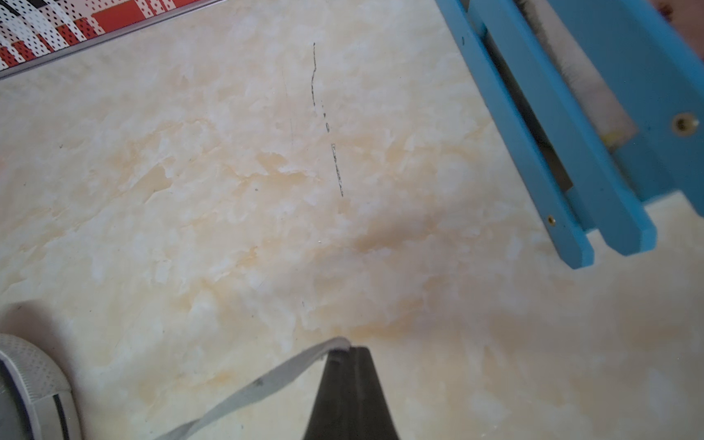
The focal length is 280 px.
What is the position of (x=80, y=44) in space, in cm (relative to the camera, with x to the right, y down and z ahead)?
(-35.4, -21.2, 34.3)

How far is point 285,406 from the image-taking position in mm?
166

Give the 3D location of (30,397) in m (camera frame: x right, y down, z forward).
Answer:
(-0.211, 0.108, 0.178)

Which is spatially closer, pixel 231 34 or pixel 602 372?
pixel 602 372

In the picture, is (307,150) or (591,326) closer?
(591,326)

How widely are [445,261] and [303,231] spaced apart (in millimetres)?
97

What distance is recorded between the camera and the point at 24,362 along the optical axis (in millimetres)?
189

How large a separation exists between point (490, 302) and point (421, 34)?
0.660 ft

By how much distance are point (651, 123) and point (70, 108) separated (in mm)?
473

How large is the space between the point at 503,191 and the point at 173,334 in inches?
9.56

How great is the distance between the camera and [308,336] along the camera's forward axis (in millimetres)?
176

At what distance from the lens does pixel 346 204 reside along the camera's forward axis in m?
0.20

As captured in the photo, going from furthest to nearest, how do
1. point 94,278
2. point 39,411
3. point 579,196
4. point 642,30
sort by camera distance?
point 94,278 > point 39,411 > point 579,196 > point 642,30

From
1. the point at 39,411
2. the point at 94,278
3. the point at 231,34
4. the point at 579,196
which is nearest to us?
the point at 579,196

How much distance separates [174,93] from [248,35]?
9.3 cm

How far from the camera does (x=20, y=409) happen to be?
172 mm

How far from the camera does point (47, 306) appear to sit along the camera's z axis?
0.735 feet

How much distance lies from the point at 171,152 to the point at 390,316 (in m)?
0.23

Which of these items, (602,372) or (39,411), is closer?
(602,372)

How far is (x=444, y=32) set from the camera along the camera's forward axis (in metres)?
0.22

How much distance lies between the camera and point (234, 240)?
207 mm

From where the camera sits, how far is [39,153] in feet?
0.94

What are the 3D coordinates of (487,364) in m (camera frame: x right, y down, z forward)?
(0.073, 0.073, 0.153)
